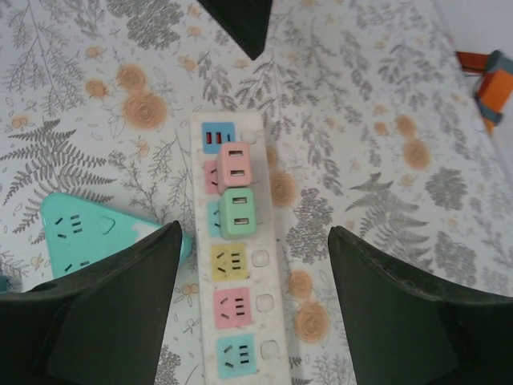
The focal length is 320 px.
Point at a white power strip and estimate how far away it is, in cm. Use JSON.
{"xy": [243, 326], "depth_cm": 29.0}
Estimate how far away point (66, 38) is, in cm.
34.7
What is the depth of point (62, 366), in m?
0.066
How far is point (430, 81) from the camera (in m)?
0.444
